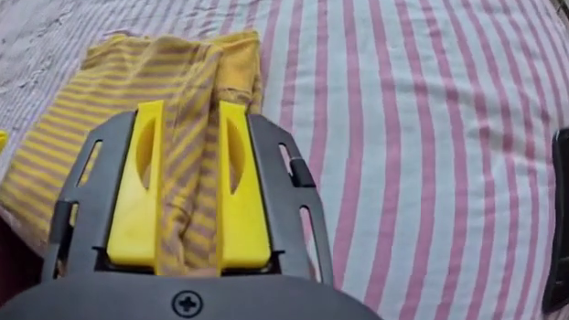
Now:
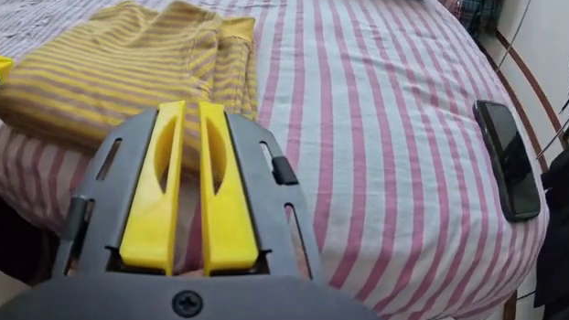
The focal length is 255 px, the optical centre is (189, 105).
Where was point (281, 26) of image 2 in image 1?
[297, 33]
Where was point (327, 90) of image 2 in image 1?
[355, 159]
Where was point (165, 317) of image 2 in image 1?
on the gripper
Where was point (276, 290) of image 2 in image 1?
on the gripper
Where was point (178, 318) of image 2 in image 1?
on the gripper
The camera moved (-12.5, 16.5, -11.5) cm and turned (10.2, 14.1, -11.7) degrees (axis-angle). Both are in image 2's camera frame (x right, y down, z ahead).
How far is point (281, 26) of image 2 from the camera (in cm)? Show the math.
Same point in image 1: (297, 33)
Lens distortion: too large to triangulate
Depth: about 55.8 cm
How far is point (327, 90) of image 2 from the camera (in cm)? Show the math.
Same point in image 1: (355, 159)
Lens distortion: too large to triangulate
Depth: about 38.7 cm
